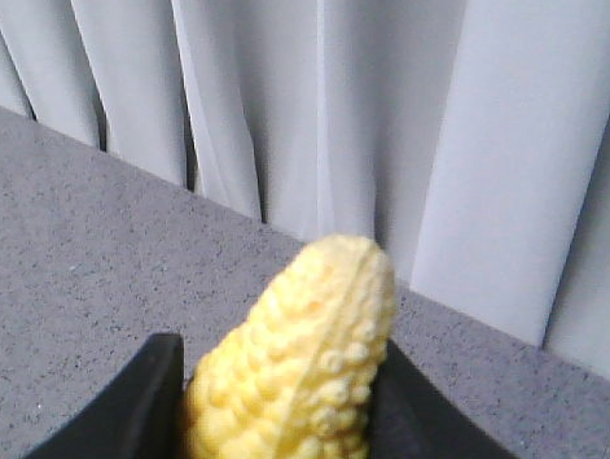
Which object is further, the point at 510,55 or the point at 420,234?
the point at 420,234

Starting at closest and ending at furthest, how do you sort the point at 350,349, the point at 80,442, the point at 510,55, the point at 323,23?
the point at 80,442
the point at 350,349
the point at 510,55
the point at 323,23

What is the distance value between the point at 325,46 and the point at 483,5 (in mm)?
98

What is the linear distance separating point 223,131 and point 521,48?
0.26 metres

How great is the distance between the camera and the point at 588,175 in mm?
359

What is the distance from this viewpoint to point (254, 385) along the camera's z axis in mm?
99

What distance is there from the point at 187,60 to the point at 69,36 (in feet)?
0.62

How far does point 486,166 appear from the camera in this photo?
1.289 ft

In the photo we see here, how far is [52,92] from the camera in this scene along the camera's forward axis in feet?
2.19

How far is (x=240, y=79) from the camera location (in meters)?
0.50

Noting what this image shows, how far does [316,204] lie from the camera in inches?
20.91

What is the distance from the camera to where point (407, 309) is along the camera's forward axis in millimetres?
496

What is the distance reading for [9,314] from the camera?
19.82 inches

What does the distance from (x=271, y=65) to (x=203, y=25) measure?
2.34 inches

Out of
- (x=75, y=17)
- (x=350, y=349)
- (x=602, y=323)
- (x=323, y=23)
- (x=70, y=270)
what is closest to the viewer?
(x=350, y=349)

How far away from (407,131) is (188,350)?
22.2 cm

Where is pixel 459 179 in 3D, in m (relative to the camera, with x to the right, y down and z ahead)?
(0.097, -0.032, 0.412)

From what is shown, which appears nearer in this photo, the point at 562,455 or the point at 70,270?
the point at 562,455

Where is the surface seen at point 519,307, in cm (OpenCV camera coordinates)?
(14.5, 5.3, 44.6)

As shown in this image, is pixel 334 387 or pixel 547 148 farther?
pixel 547 148

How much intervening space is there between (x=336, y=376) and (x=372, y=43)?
336mm

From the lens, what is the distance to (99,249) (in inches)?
21.95

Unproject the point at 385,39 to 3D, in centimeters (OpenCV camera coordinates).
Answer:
(5.0, -11.8, 40.3)
